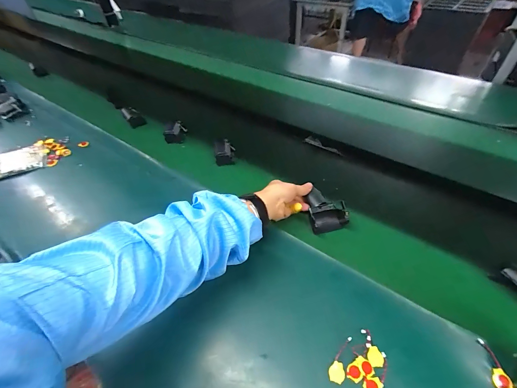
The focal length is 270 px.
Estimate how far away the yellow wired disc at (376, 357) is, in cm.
36.9
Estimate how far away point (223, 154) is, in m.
0.666
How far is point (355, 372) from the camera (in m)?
0.357
